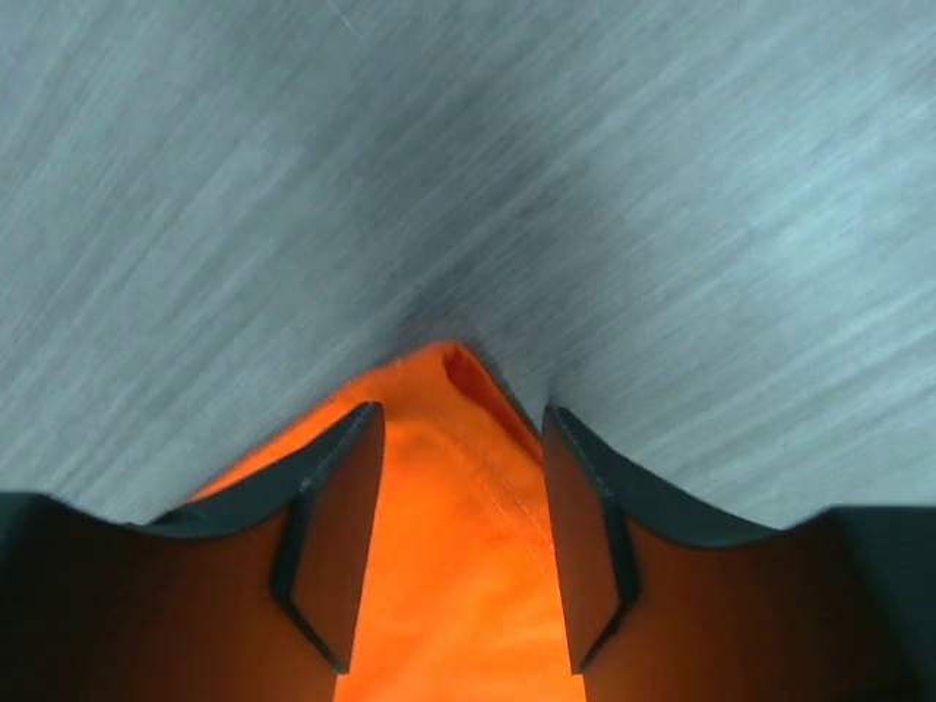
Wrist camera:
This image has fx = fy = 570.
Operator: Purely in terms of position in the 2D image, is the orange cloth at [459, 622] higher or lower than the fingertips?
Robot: lower
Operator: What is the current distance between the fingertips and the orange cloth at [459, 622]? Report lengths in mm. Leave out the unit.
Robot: 79
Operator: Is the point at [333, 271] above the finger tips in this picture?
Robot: yes
